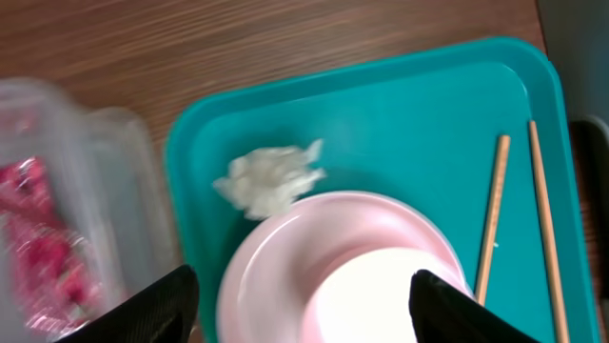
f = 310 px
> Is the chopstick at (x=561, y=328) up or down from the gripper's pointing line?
Down
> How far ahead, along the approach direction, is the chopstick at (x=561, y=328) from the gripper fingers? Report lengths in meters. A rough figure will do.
0.10 meters
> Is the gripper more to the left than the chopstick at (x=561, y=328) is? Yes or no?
Yes
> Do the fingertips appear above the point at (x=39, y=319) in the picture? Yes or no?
Yes
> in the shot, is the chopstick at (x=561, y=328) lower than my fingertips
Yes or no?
Yes
